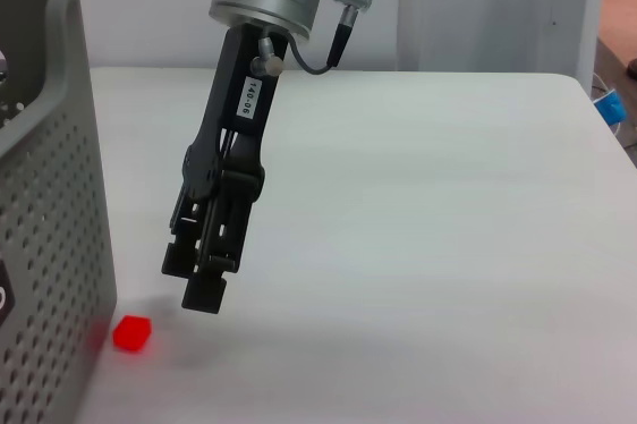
The breadth of the small red block is about 2.1 centimeters.
Along the camera's viewing axis, the small red block is 38.0 centimeters out.
